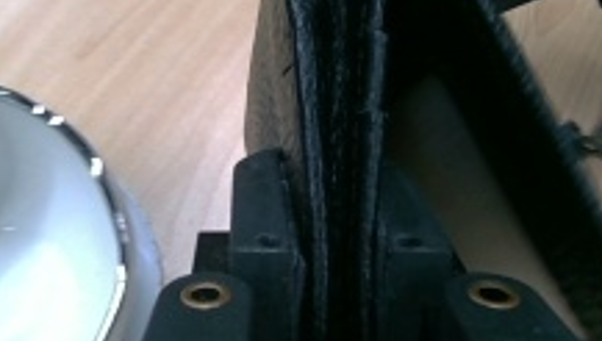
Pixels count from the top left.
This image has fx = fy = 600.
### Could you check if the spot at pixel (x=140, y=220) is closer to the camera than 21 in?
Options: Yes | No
Yes

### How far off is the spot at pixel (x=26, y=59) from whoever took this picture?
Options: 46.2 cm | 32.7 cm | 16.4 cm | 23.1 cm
32.7 cm

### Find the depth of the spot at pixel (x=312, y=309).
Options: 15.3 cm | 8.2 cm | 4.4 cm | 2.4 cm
8.2 cm

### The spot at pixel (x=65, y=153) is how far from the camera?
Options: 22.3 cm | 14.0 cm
22.3 cm

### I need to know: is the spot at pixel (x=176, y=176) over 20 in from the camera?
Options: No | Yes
No

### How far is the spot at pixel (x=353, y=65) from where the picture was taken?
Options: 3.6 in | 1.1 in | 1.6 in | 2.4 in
3.6 in

